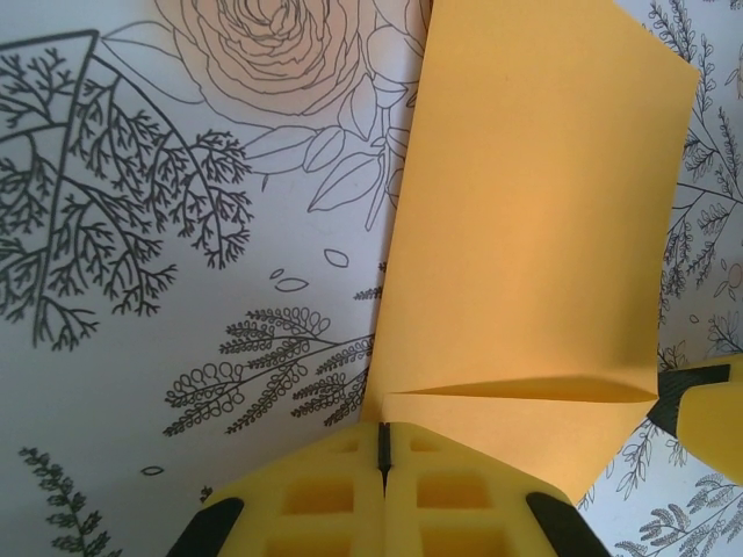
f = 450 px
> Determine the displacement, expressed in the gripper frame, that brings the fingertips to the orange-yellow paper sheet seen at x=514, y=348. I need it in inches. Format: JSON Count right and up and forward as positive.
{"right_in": 1.3, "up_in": 0.3, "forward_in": 0.9}
